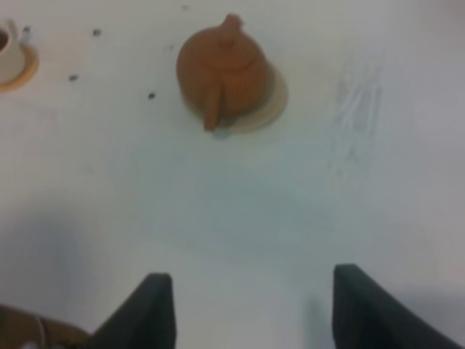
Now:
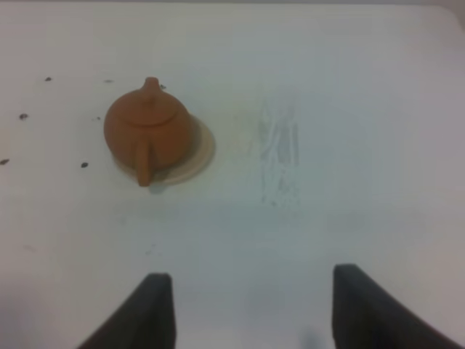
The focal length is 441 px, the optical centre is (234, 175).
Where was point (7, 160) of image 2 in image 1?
[76, 76]
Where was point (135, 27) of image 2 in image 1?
out of view
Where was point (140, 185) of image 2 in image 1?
[205, 128]
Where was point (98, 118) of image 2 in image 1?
[171, 47]
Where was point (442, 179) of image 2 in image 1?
out of view
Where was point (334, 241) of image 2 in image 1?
[397, 226]
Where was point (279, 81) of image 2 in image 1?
[370, 34]
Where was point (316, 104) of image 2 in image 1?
[407, 68]
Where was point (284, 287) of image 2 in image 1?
[335, 263]
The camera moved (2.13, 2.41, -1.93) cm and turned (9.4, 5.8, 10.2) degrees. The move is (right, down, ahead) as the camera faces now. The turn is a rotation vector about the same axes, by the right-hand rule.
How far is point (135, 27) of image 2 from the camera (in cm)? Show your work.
Same point in image 1: out of view, so can't triangulate
Depth by eye ≈ 62.0 cm
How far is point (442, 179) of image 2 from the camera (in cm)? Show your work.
Same point in image 1: out of view, so can't triangulate
Depth by eye ≈ 45.2 cm
